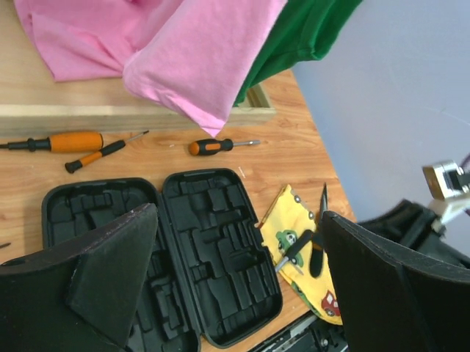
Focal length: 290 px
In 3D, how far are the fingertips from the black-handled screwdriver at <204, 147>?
Estimated at 37.1 centimeters.
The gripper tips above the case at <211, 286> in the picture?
Yes.
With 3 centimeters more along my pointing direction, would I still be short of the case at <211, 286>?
yes
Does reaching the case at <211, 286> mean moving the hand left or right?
Left, I think.
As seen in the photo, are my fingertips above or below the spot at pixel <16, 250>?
The fingertips appear above the spot at pixel <16, 250> in the photo.
